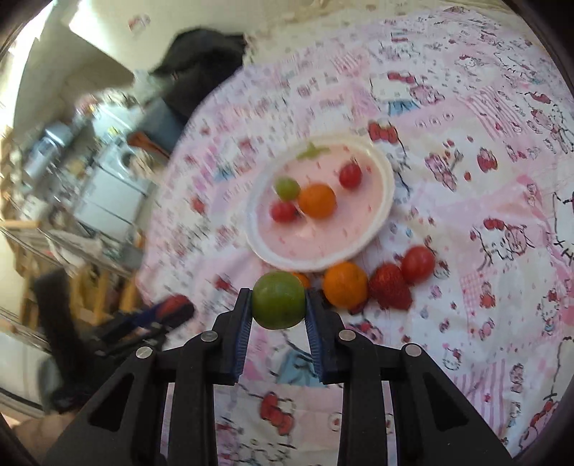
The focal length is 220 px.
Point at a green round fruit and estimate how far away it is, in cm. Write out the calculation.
Pixel: (278, 300)
Edge pixels: (277, 270), (280, 329)
Size in pixels = √((280 − 277)² + (329 − 270)²) = 59 px
Physical size ≈ 3.3 cm
Distance from the camera = focal length × physical size ÷ size in pixels = 220 × 3.3 ÷ 59 = 12.3 cm
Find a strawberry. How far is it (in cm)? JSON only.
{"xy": [389, 291], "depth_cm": 16.1}
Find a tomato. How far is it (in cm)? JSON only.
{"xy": [418, 264], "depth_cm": 15.7}
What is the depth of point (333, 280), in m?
0.19
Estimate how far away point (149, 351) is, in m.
0.07
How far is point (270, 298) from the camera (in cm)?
11.3
